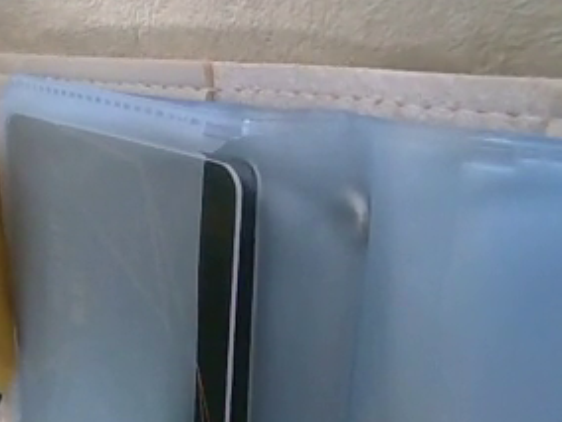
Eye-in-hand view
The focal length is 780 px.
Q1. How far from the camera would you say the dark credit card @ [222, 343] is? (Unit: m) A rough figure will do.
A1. I'd estimate 0.10 meters.

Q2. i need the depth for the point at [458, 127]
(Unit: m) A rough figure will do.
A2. About 0.08 meters.

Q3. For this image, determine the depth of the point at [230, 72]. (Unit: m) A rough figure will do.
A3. Looks like 0.10 meters.

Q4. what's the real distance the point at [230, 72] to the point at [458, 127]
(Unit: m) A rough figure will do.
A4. 0.03 meters or so.

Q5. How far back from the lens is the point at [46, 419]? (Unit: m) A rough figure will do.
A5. 0.13 meters, roughly.

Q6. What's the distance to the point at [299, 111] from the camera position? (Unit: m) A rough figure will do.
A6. I'd estimate 0.09 meters.

